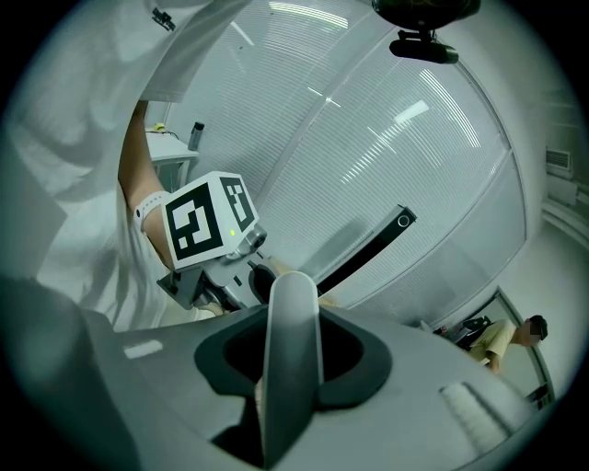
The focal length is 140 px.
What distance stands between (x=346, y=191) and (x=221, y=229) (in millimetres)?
842

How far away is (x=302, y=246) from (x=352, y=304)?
2.568 feet

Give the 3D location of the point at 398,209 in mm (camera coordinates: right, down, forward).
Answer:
(473, -128, 533)

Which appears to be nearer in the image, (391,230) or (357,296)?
(391,230)

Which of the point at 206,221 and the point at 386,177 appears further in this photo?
the point at 386,177

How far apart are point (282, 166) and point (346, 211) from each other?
49.6cm

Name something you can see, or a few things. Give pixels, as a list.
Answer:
- handle (290, 350)

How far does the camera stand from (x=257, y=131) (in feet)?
2.380

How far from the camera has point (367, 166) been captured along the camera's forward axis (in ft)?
2.329

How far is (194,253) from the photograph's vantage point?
0.358 ft

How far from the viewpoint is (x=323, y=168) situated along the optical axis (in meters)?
0.773

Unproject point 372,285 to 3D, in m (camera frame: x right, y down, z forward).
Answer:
(0.669, 0.406, 1.060)

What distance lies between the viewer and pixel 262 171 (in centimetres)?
84.3

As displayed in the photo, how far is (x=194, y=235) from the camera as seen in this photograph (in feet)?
0.356

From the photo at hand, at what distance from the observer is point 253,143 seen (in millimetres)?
765

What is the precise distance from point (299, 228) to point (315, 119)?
0.698m

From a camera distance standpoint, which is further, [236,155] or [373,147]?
[236,155]

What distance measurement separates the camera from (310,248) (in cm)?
103.8
